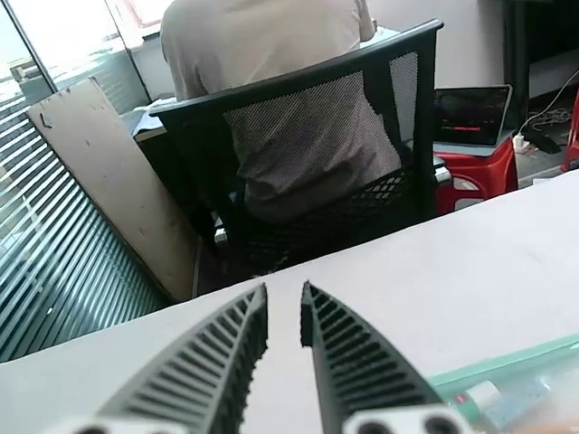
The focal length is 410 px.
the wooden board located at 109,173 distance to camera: 1.145 m
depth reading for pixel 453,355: 0.357 m
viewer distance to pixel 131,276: 1.126 m
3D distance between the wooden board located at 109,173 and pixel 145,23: 1.009 m
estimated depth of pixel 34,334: 0.760 m
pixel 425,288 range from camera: 0.433 m
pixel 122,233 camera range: 1.111 m
